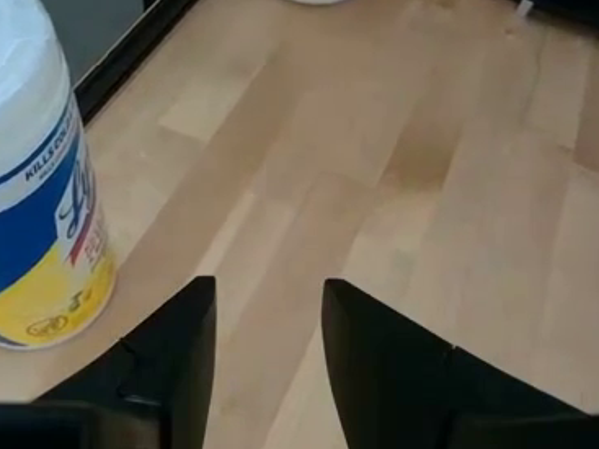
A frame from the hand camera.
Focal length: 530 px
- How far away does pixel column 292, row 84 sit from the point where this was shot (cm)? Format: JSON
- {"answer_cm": 49.4}
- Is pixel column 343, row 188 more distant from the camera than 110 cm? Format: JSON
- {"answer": false}
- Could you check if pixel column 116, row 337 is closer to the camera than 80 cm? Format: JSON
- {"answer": true}
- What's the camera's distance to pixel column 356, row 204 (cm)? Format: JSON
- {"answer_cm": 43.3}
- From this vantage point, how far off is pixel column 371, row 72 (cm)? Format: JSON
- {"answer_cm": 51.9}
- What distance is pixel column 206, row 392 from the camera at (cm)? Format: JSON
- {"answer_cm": 8.9}
